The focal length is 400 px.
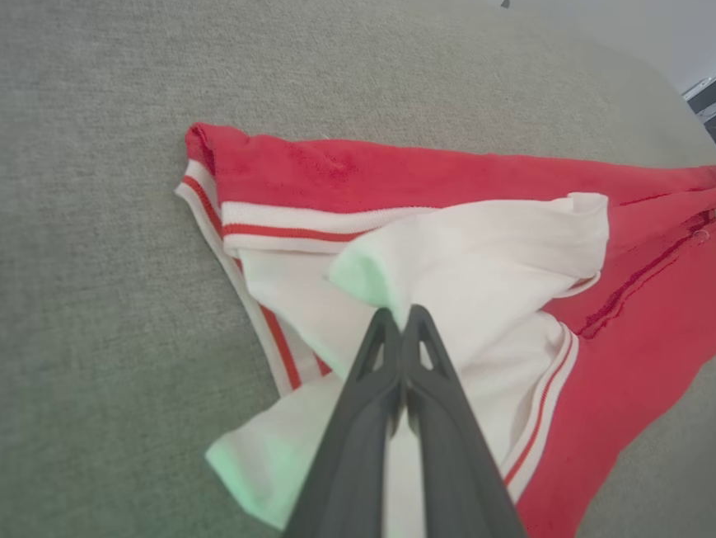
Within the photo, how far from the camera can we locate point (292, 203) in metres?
0.163

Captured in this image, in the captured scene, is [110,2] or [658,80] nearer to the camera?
[110,2]

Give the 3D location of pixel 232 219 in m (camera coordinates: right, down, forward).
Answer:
(-0.044, -0.018, 0.152)

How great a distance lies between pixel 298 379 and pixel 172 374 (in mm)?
40

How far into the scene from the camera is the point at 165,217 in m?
0.153

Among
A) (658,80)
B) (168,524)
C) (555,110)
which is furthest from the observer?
(658,80)

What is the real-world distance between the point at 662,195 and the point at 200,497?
0.340 meters

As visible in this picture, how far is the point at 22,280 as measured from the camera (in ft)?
0.427

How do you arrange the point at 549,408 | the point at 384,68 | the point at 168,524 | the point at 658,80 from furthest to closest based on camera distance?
the point at 658,80 > the point at 384,68 > the point at 549,408 > the point at 168,524

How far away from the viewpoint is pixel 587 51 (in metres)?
0.403

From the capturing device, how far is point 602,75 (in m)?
0.383

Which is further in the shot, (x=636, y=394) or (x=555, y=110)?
(x=555, y=110)

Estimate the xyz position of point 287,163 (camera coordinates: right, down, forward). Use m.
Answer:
(-0.027, -0.042, 0.165)

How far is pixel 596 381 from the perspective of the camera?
7.49 inches

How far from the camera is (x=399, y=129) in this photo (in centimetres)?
21.7

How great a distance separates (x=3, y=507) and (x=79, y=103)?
134 millimetres

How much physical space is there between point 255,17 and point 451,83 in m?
0.120

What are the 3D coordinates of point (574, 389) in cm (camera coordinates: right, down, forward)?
(10.4, 5.8, 18.0)

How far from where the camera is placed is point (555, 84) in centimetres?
32.0

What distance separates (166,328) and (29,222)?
5.4 centimetres

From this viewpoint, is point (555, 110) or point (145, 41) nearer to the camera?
point (145, 41)

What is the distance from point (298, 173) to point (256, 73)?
6.7 centimetres

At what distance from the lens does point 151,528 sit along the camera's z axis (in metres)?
0.118
